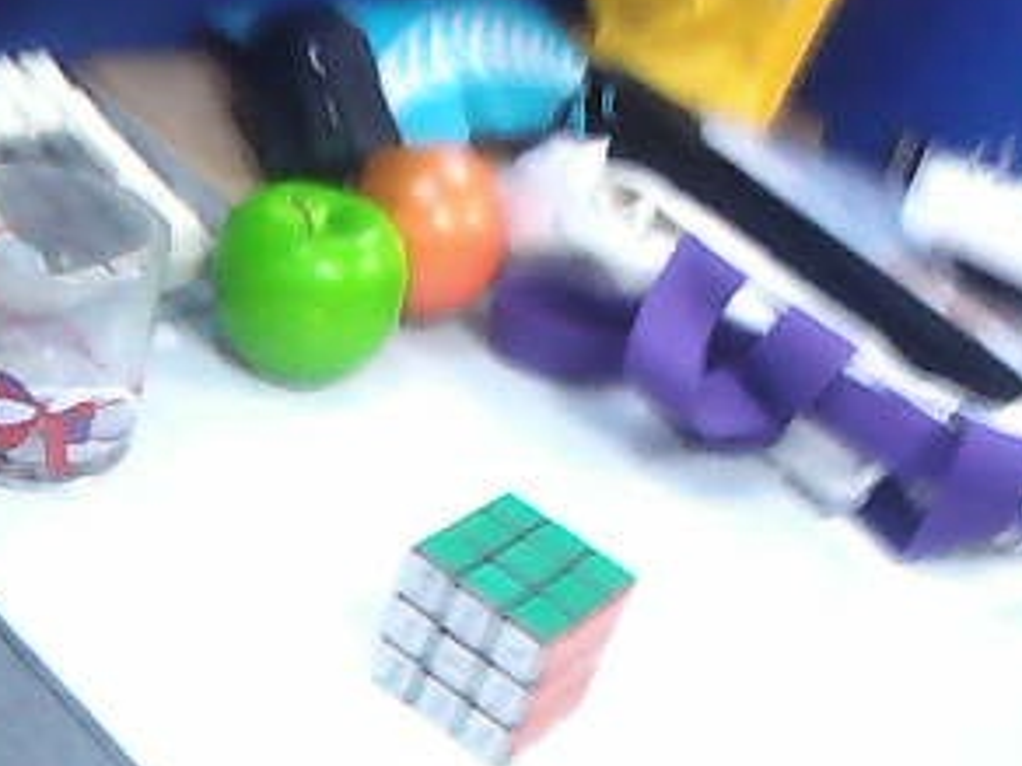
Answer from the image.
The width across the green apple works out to eight centimetres.
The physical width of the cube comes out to eight centimetres.
